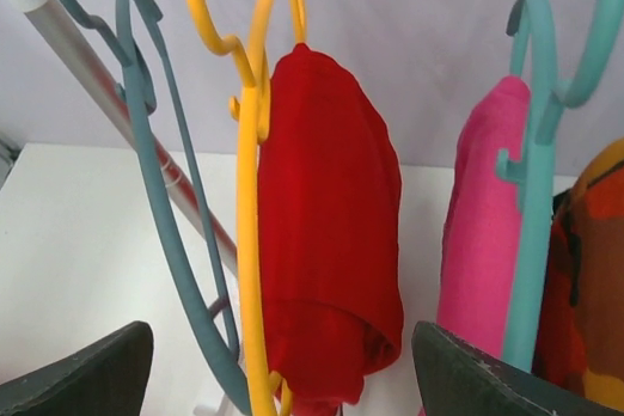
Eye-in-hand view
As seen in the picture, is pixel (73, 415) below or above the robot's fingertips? below
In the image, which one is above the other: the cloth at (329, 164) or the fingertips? the cloth at (329, 164)
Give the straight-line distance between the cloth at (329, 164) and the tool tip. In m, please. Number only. 0.190
